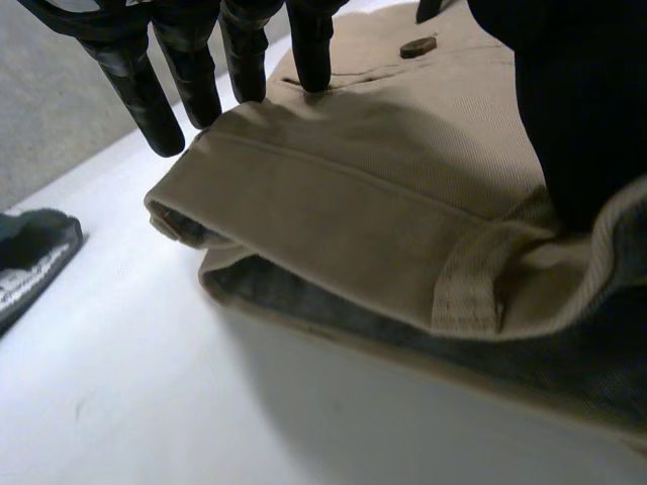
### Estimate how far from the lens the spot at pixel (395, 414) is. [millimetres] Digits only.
107

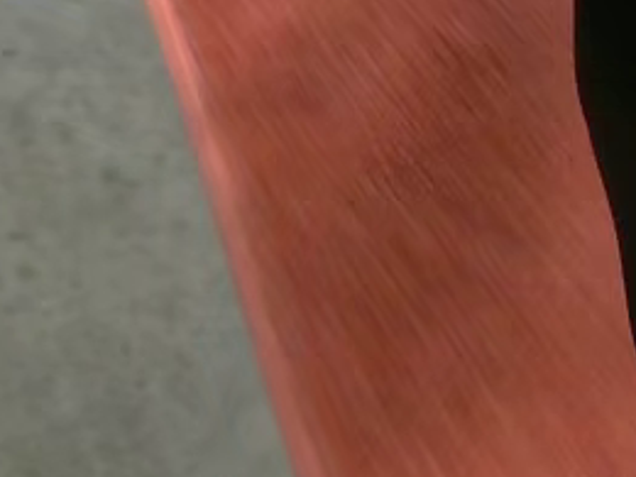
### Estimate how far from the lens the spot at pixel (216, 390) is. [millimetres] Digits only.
765

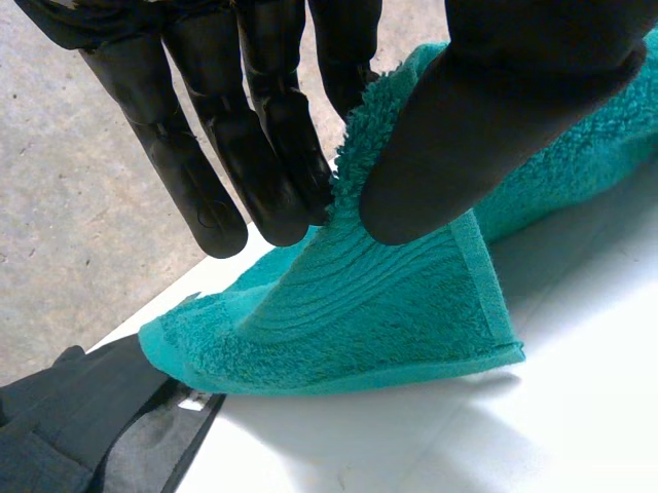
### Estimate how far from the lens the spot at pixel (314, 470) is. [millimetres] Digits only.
184

